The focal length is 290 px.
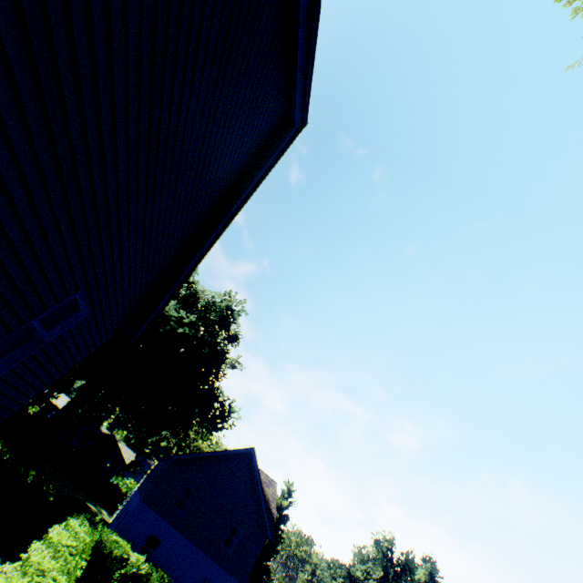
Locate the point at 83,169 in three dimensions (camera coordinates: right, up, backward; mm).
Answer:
(-2315, 1353, -3242)

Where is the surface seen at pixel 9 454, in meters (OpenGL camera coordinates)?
(-13.81, -7.96, -14.27)

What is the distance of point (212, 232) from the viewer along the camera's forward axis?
697 cm

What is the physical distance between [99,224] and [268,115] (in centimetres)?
389

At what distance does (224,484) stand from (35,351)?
81.8 ft

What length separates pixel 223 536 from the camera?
75.6 feet

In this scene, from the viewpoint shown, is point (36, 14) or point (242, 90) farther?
point (242, 90)

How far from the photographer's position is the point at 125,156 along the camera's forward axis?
3596 mm

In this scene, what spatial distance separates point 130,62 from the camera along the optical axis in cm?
282

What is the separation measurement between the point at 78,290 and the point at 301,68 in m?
5.14

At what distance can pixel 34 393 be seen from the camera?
6195 mm

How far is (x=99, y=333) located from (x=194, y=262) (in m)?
2.69

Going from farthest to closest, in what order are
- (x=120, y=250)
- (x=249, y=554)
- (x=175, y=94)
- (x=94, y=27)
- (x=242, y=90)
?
(x=249, y=554)
(x=120, y=250)
(x=242, y=90)
(x=175, y=94)
(x=94, y=27)

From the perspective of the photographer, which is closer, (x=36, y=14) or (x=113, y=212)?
(x=36, y=14)

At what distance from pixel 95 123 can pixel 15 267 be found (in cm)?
195

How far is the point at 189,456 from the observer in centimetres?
2420

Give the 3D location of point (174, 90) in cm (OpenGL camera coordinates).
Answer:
(-140, 241, -350)

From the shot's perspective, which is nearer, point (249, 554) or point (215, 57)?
point (215, 57)

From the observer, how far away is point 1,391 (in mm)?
5074

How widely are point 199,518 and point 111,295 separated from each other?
24868mm

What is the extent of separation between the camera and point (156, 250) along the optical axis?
6086 millimetres

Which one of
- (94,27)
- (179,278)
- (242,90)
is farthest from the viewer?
(179,278)

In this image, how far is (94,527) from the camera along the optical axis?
13.6 meters
